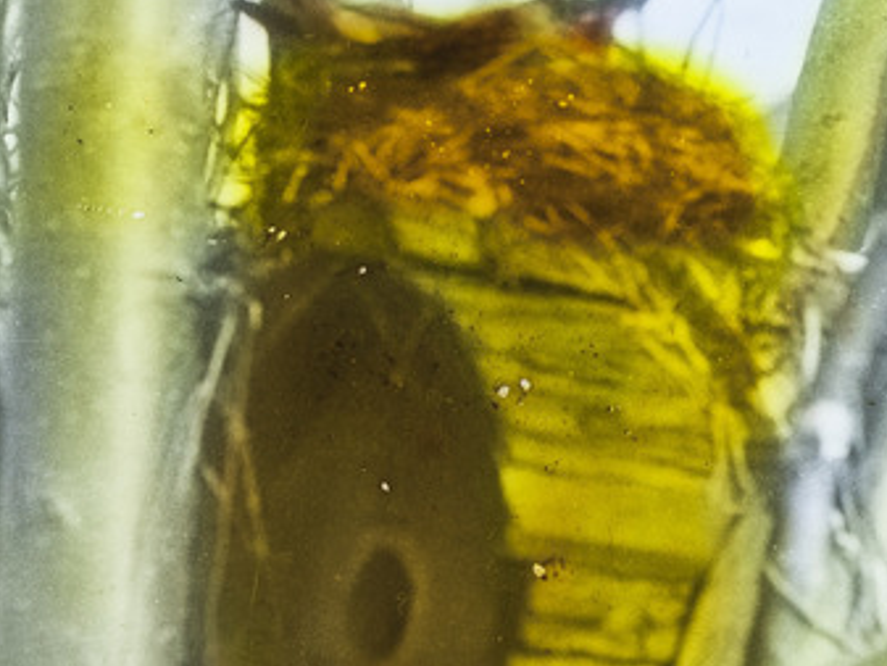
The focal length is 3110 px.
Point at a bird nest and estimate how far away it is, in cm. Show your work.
Position in the image: (511, 135)
Edges: (259, 109), (769, 161)
Size in the image = sqrt((769 - 259)^2 + (161 - 109)^2) = 513 px
Physical size: about 14.5 cm
Depth = focal length * physical size / size in the image = 3110 * 14.5 / 513 = 87.9 cm
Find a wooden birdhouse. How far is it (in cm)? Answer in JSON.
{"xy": [477, 446], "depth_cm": 85.5}
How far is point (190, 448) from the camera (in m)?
0.881
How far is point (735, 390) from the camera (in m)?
0.880
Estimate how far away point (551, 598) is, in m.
0.840
